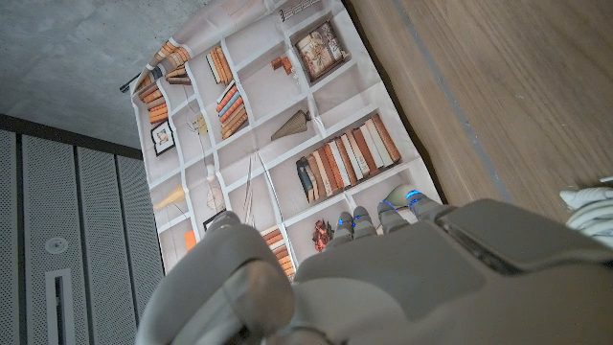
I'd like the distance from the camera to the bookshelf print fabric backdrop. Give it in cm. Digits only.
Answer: 65.8
